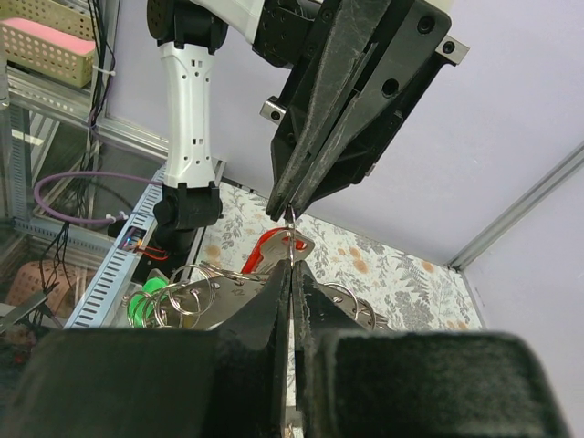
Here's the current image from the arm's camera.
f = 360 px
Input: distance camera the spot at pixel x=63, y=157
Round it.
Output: About 111 centimeters from the camera.
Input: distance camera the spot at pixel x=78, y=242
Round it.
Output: Roughly 95 centimeters from the viewpoint.
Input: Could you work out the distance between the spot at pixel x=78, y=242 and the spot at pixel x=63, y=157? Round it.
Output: It's about 34 centimeters.
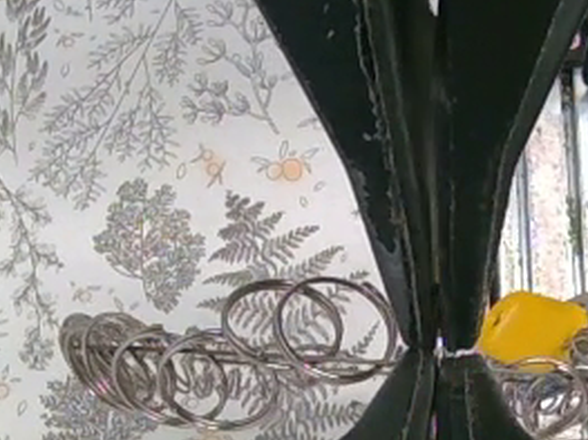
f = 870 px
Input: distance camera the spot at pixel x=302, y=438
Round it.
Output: About 46 centimeters from the camera.
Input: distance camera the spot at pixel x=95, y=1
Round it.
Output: Roughly 53 centimeters from the viewpoint.
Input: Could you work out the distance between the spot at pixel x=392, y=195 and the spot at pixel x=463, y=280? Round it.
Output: It's about 2 centimeters.
